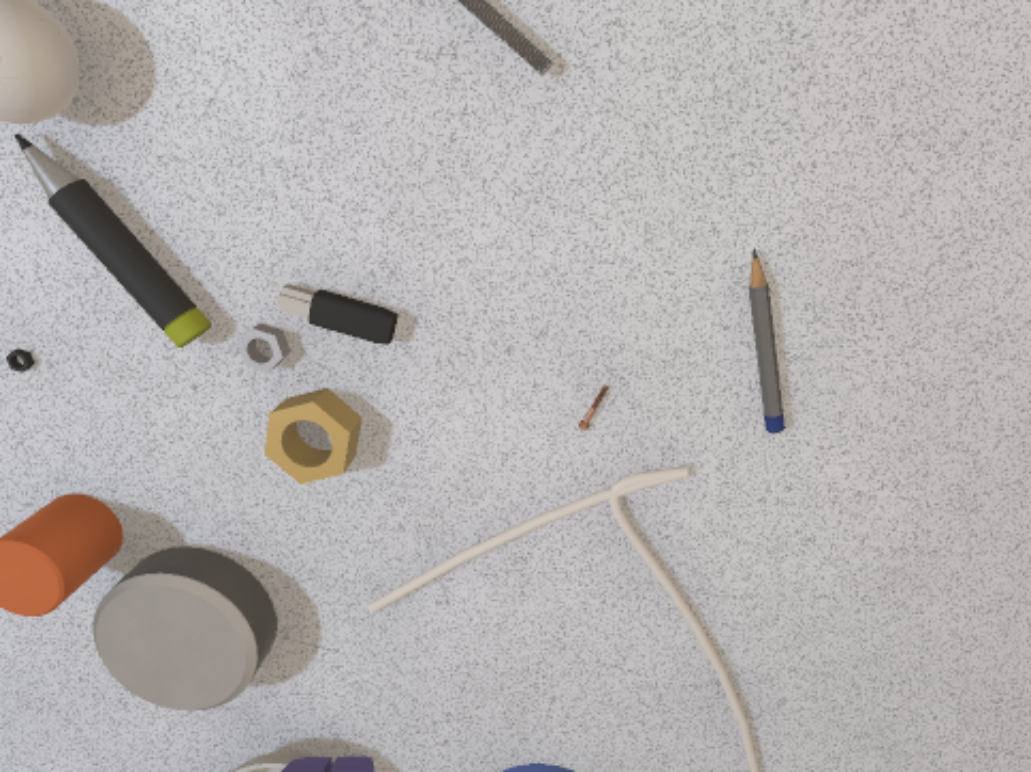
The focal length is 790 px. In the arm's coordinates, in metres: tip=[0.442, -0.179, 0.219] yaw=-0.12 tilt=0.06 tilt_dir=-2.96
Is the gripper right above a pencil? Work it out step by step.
Pencil: at (765, 348)
Going straight down, the gripper lands at: (523, 319)
Error right in the image ≈ 0.112 m
Error up in the image ≈ -0.013 m
Image right, in the arm's axes = (cos(yaw), sin(yaw)) = (cos(-0.12), sin(-0.12)) = (0.993, -0.120)
Image up, in the arm's axes = (-sin(yaw), cos(yaw)) = (0.120, 0.993)
Move = error right × image right + error up × image up = 0.112 × (0.993, -0.120) + (-0.013) × (0.120, 0.993) = (0.110, -0.026) m
Target = tip + move = (0.442, -0.179) + (0.110, -0.026) = (0.552, -0.205) m
Distance to move = √(0.110² + (-0.026)²) = 0.113 m
Lined up (within 0.02 m)? 0.113 ≥ 0.02, so no
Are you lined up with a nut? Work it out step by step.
Nut: at (299, 451)
Going straight down, the gripper lands at: (523, 319)
Error right in the image ≈ -0.113 m
Error up in the image ≈ -0.063 m
Image right, in the arm's axes = (cos(yaw), sin(yaw)) = (cos(-0.12), sin(-0.12)) = (0.993, -0.120)
Image up, in the arm's axes = (-sin(yaw), cos(yaw)) = (0.120, 0.993)
Move = error right × image right + error up × image up = -0.113 × (0.993, -0.120) + (-0.063) × (0.120, 0.993) = (-0.120, -0.049) m
Target = tip + move = (0.442, -0.179) + (-0.120, -0.049) = (0.322, -0.228) m
Distance to move = √((-0.120)² + (-0.049)²) = 0.130 m
Lined up (within 0.02 m)? 0.130 ≥ 0.02, so no
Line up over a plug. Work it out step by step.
Plug: at (340, 314)
Going straight down, the gripper lands at: (523, 319)
Error right in the image ≈ -0.082 m
Error up in the image ≈ 0.007 m
Image right, in the arm's axes = (cos(yaw), sin(yaw)) = (cos(-0.12), sin(-0.12)) = (0.993, -0.120)
Image up, in the arm's axes = (-sin(yaw), cos(yaw)) = (0.120, 0.993)
Move = error right × image right + error up × image up = -0.082 × (0.993, -0.120) + 0.007 × (0.120, 0.993) = (-0.081, 0.017) m
Target = tip + move = (0.442, -0.179) + (-0.081, 0.017) = (0.361, -0.162) m
Distance to move = √((-0.081)² + 0.017²) = 0.083 m
Lined up to begin with (within 0.02 m)? 0.083 ≥ 0.02, so no
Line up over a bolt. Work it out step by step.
Bolt: at (592, 410)
Going straight down, the gripper lands at: (523, 319)
Error right in the image ≈ 0.032 m
Error up in the image ≈ -0.045 m
Image right, in the arm's axes = (cos(yaw), sin(yaw)) = (cos(-0.12), sin(-0.12)) = (0.993, -0.120)
Image up, in the arm's axes = (-sin(yaw), cos(yaw)) = (0.120, 0.993)
Move = error right × image right + error up × image up = 0.032 × (0.993, -0.120) + (-0.045) × (0.120, 0.993) = (0.026, -0.049) m
Target = tip + move = (0.442, -0.179) + (0.026, -0.049) = (0.468, -0.228) m
Distance to move = √(0.026² + (-0.049)²) = 0.055 m
Lined up to begin with (within 0.02 m)? 0.055 ≥ 0.02, so no
